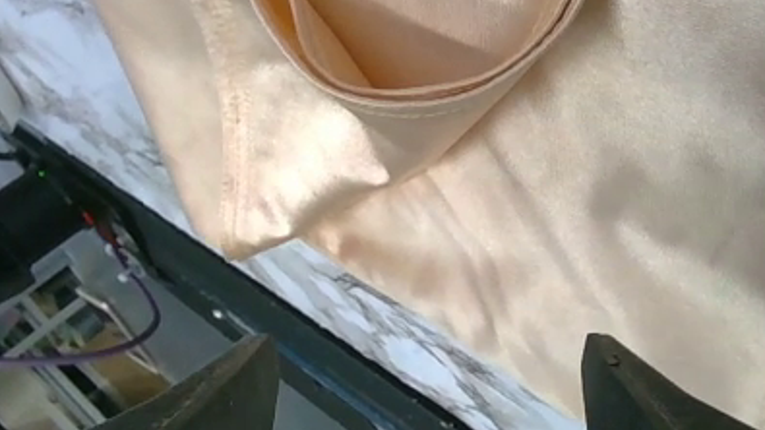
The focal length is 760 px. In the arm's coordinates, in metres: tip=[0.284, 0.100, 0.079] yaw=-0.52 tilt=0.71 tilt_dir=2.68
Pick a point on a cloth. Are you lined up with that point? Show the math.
Cloth: pixel (580, 59)
Going straight down, the gripper lands at: (609, 168)
Offset right in the picture ~ -0.011 m
Offset up in the picture ~ 0.026 m
Picture right, in the arm's axes = (cos(yaw), sin(yaw)) = (cos(-0.52), sin(-0.52)) = (0.868, -0.497)
Picture up, in the arm's axes = (-sin(yaw), cos(yaw)) = (0.497, 0.868)
Move = offset right * picture right + offset up * picture up = -0.011 * (0.868, -0.497) + 0.026 * (0.497, 0.868) = (0.003, 0.028) m
Goal = tip + move = (0.284, 0.100) + (0.003, 0.028) = (0.287, 0.128) m
Distance to move = sqrt(0.003**2 + 0.028**2) = 0.028 m
Lined up (within 0.02 m)? 0.028 >= 0.02, so no
